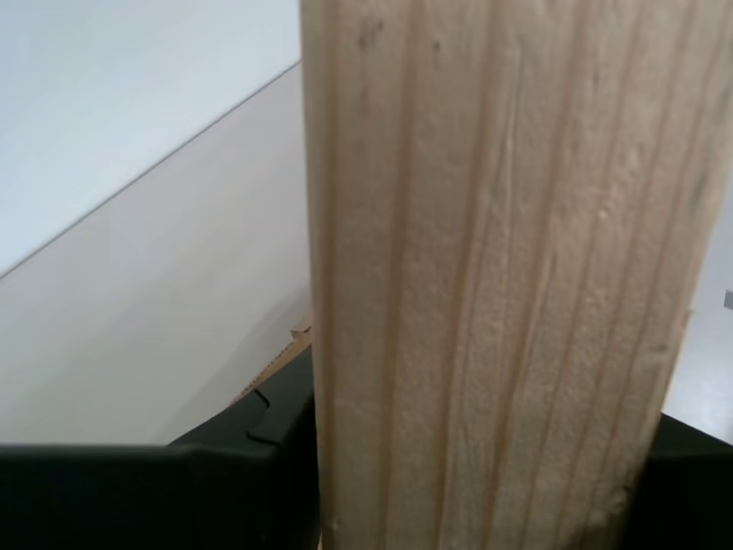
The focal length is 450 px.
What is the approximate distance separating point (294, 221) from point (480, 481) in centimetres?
44.5

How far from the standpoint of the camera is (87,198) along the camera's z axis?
1.584 ft

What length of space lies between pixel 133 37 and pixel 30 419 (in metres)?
0.364

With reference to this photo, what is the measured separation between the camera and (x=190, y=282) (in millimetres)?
436

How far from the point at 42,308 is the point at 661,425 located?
498mm

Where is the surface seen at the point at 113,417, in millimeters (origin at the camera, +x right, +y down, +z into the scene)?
(-215, 111, 361)

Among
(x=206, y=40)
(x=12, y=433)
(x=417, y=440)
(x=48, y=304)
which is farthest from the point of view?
(x=206, y=40)

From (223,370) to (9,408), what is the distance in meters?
0.170

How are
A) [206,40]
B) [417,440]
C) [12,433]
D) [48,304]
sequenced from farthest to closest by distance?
[206,40] → [48,304] → [12,433] → [417,440]

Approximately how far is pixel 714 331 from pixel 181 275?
1.716 feet

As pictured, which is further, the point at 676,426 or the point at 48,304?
the point at 48,304

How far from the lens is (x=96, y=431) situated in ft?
1.164

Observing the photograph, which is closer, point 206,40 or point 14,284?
point 14,284

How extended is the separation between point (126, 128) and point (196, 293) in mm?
210

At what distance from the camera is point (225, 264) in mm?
450

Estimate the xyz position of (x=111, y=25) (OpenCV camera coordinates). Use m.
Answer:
(-0.250, -0.239, 0.416)

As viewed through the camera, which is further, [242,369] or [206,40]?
[206,40]

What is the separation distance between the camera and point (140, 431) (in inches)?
14.04

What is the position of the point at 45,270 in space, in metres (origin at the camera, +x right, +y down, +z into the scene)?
(-0.328, -0.010, 0.436)

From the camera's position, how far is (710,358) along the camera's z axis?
42.1 cm

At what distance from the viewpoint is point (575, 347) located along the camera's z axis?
0.172 feet

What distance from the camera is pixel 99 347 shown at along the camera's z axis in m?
0.395

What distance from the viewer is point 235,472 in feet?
0.146
